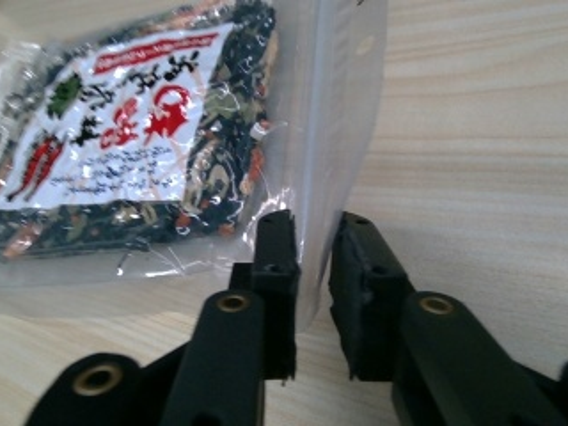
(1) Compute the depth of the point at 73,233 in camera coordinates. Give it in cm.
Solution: 16.2 cm
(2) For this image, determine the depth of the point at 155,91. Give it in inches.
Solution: 6.9 in
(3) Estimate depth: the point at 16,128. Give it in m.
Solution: 0.217 m
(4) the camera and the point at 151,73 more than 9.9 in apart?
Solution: no
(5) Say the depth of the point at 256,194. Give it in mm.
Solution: 137 mm
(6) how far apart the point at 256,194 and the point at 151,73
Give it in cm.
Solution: 9.3 cm
